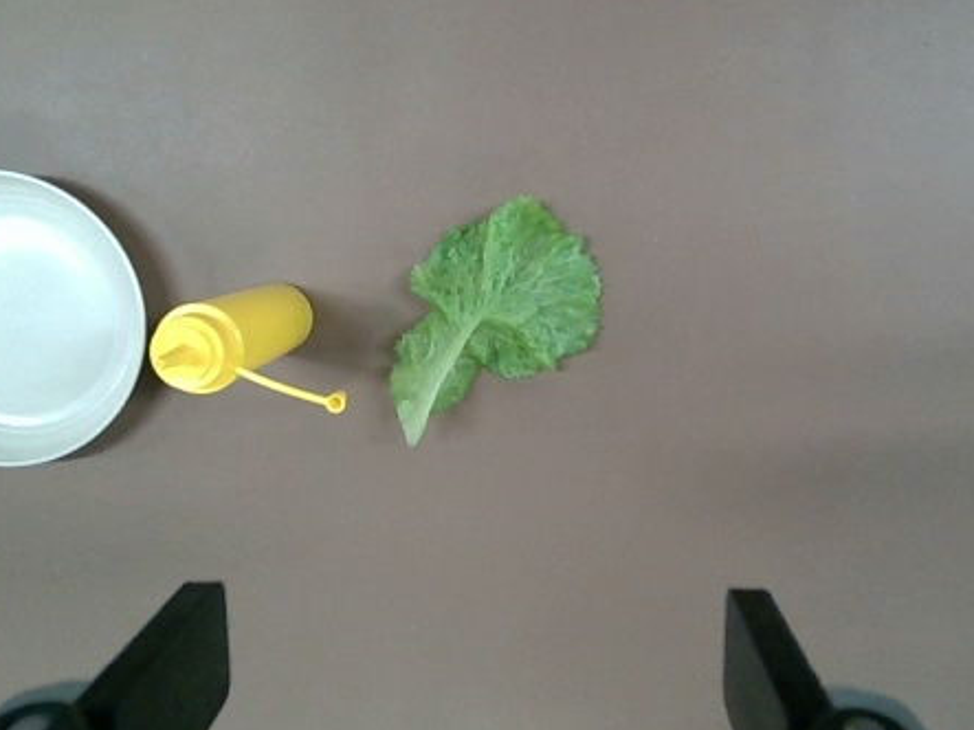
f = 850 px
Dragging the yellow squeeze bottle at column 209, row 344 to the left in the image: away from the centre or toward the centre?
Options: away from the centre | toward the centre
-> away from the centre
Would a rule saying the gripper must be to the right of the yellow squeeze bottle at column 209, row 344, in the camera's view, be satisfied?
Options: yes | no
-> yes
